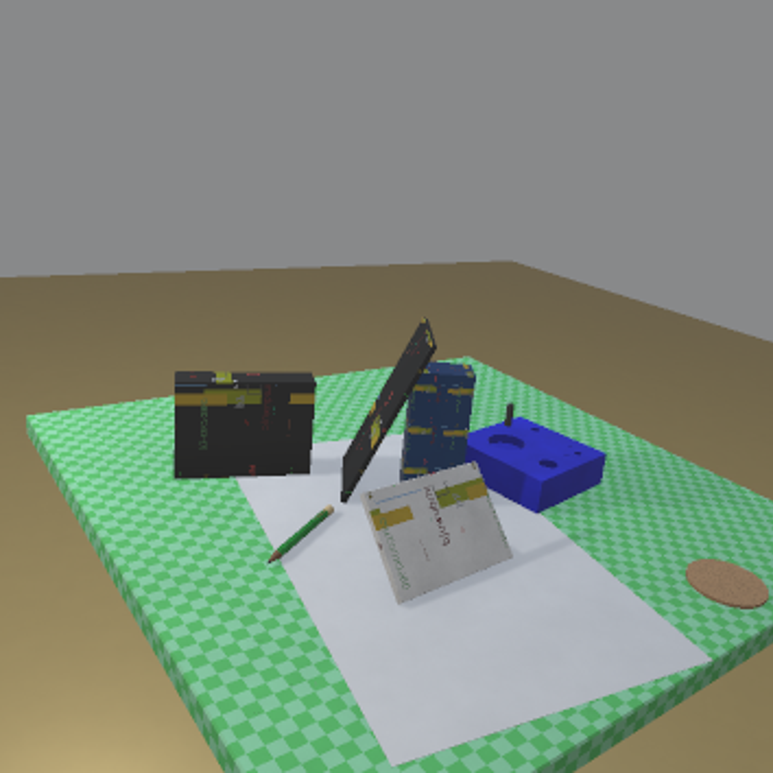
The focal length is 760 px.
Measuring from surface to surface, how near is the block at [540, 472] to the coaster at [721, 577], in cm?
18.2

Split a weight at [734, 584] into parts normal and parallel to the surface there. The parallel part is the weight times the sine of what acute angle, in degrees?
0

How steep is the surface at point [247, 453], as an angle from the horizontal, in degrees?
90

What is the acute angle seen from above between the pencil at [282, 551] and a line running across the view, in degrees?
65

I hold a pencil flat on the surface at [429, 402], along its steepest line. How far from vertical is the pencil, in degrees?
0

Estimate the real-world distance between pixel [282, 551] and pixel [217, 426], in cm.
20.7

